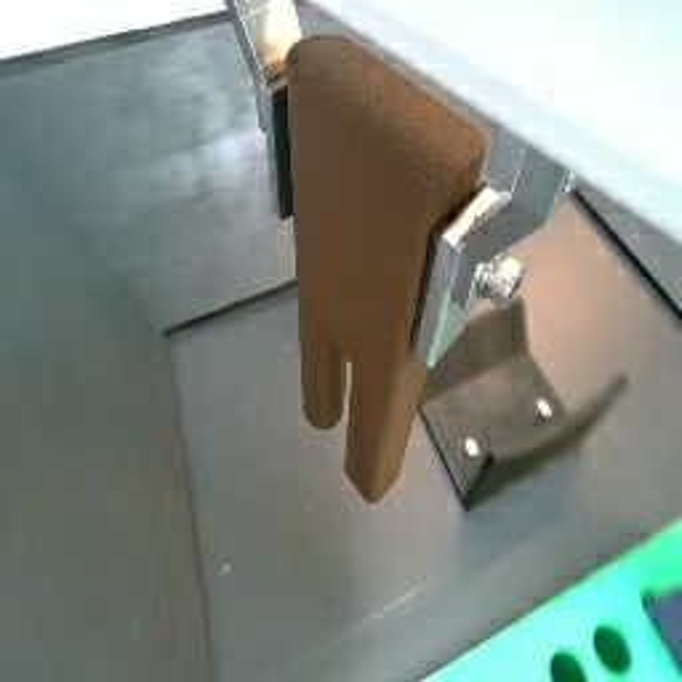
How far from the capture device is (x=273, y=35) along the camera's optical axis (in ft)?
0.419

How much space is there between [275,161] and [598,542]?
333 mm

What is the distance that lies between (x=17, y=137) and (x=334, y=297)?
365mm

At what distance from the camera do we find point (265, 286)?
430 mm

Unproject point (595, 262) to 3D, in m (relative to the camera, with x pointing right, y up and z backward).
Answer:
(0.295, 0.069, -0.465)

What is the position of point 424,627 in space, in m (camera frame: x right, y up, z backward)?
(0.066, -0.154, -0.299)

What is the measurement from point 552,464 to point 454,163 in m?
0.317

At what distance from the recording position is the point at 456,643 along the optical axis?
0.966 ft

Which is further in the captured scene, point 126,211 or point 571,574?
point 126,211

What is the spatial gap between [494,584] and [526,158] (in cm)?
28.9

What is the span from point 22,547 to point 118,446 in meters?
0.083

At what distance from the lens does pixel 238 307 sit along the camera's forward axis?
0.432 meters

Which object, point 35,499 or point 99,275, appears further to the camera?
point 99,275

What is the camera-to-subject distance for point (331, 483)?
34.9 cm

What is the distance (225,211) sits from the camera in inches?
16.29

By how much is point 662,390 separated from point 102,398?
0.492m

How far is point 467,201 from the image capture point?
4.13 inches

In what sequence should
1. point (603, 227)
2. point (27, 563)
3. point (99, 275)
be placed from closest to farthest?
point (27, 563) < point (99, 275) < point (603, 227)

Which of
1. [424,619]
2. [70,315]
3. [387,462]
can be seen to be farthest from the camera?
[70,315]

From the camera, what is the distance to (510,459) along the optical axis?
0.960ft

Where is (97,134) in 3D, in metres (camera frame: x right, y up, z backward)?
(-0.217, 0.144, -0.380)

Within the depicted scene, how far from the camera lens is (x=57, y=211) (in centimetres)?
37.3
